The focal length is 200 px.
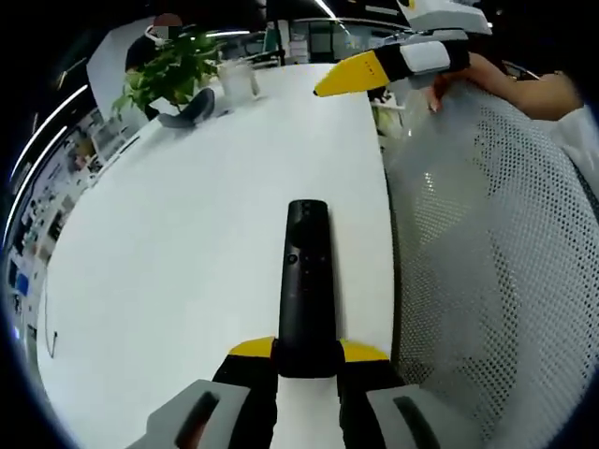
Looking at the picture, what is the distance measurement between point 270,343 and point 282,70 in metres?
1.190

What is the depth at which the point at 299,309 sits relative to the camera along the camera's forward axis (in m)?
0.115

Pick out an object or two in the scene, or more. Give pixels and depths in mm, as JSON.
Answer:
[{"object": "white counter", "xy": [168, 243], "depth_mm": 194}, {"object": "slim black plastic remote control", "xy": [305, 281], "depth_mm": 127}]

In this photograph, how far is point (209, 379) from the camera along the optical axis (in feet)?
0.381

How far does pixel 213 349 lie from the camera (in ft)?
0.429

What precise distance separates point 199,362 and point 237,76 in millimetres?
591

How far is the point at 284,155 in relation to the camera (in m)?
0.261

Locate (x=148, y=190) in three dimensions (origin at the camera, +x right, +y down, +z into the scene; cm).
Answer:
(-29.4, -8.9, 26.7)

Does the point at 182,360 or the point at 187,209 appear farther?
the point at 187,209

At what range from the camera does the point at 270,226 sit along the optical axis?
19.3cm

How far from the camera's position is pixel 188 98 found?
1.245 feet

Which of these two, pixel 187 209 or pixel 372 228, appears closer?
pixel 372 228

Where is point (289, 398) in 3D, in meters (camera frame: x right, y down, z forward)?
(-0.014, 0.115, 0.108)

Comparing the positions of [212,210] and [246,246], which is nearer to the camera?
[246,246]

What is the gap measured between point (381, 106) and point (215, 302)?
1.070m

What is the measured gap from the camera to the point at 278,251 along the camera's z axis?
0.177 metres

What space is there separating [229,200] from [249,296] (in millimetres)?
123

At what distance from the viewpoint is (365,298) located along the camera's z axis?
146 mm
